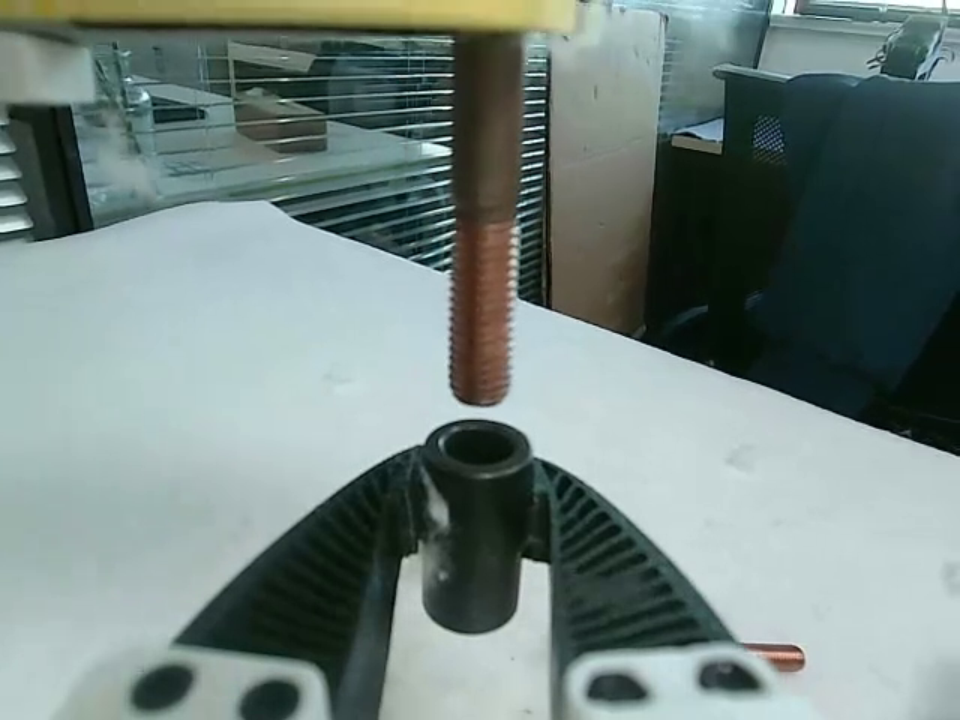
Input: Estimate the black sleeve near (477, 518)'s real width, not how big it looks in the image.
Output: approximately 2.2 centimetres
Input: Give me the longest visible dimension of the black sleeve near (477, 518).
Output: approximately 4.0 centimetres
